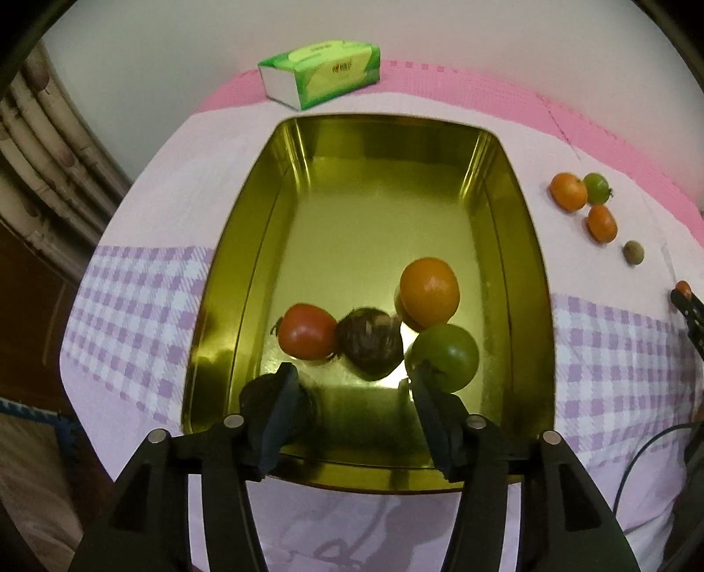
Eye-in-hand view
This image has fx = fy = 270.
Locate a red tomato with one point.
(307, 330)

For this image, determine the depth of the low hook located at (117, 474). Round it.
This image doesn't seem to have a low hook in it.

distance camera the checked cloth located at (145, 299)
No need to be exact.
180 millimeters or so.

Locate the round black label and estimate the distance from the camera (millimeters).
This photo doesn't show any round black label.

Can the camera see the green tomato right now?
yes

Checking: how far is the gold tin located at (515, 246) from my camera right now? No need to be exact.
Roughly 152 millimeters from the viewpoint.

